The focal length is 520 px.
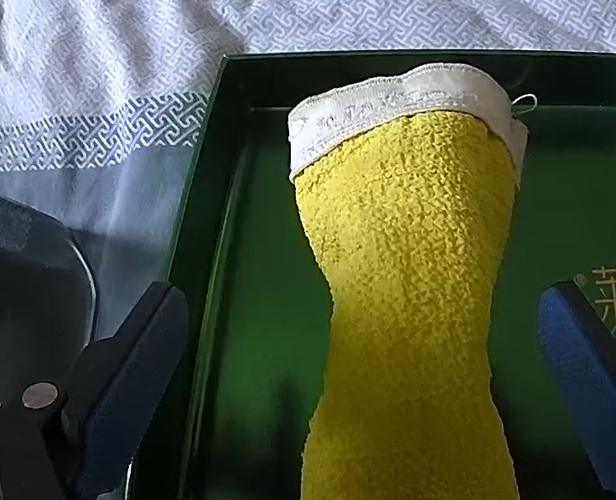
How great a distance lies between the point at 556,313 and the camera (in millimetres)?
99

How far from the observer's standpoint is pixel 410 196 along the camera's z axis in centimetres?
13.6

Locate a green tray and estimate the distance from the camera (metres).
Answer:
(220, 258), 0.192 metres

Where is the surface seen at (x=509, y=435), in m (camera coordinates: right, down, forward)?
(0.064, 0.063, 0.153)

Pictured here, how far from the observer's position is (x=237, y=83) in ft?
0.666

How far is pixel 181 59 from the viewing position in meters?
0.233

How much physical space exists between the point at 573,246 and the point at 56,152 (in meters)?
0.234

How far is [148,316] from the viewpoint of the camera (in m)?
0.102

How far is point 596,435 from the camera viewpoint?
7.8 cm

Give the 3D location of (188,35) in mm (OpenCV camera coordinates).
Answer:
(-63, -106, 240)

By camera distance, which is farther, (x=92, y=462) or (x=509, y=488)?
(x=509, y=488)

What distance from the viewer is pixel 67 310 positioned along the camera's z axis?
0.198 meters

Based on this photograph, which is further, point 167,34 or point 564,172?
point 167,34

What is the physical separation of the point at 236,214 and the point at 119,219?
0.175 feet

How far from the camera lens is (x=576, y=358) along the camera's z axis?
8.9 cm

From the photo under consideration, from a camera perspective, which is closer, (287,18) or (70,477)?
(70,477)

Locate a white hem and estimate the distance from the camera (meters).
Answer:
[400,102], 0.157 meters

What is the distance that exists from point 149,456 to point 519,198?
0.515 ft

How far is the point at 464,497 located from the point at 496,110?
0.403 ft
